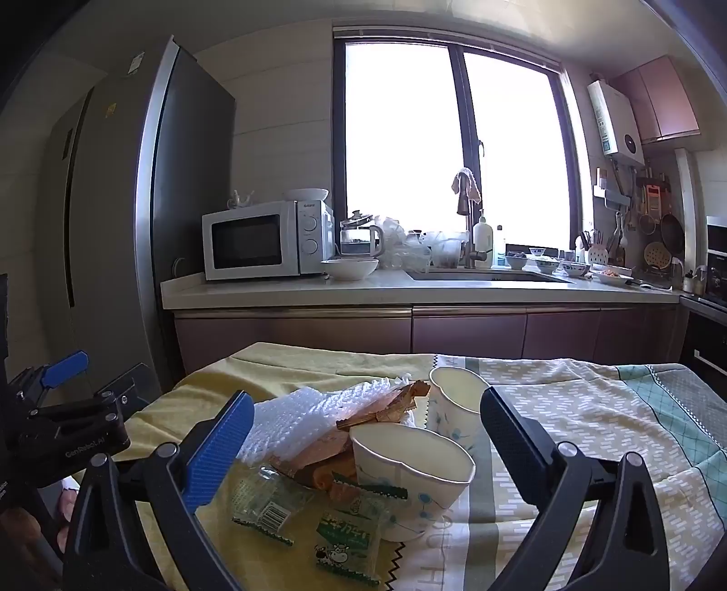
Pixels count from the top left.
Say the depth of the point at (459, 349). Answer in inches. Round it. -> 29 inches
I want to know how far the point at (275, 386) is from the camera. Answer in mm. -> 368 millimetres
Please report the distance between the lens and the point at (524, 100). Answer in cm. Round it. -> 109 centimetres
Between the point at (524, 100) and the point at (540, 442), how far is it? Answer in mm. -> 1909 millimetres
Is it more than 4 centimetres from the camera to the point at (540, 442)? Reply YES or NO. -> YES
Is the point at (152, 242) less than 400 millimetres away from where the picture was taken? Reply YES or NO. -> NO
